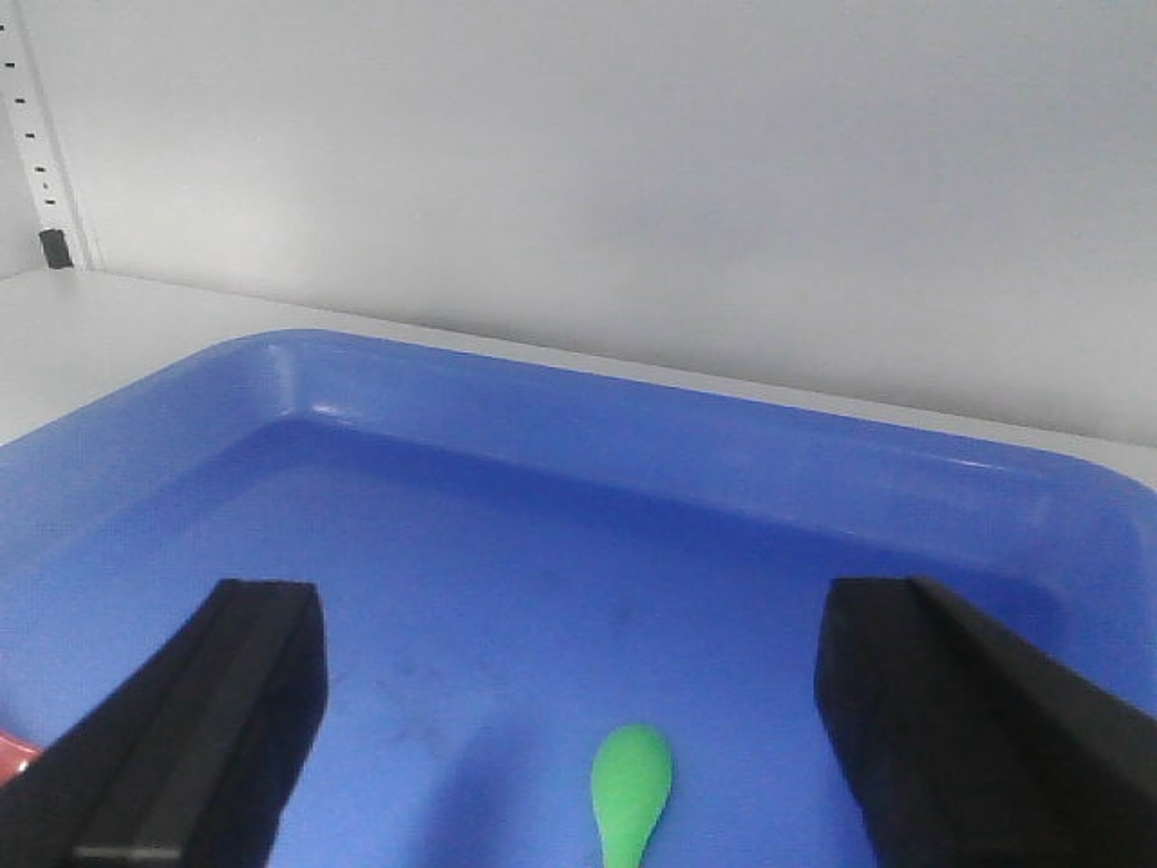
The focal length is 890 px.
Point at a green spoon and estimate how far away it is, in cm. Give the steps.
Location: (633, 764)
Edges: (593, 796), (667, 796)
Span in the image = 667 - 593 = 74 px
Real span ≈ 1.6 cm
Depth = focal length · real span / span in the image = 890 · 1.6 / 74 = 19.2 cm
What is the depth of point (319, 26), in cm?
41.4
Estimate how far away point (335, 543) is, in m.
0.281
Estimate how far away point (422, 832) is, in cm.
18.7
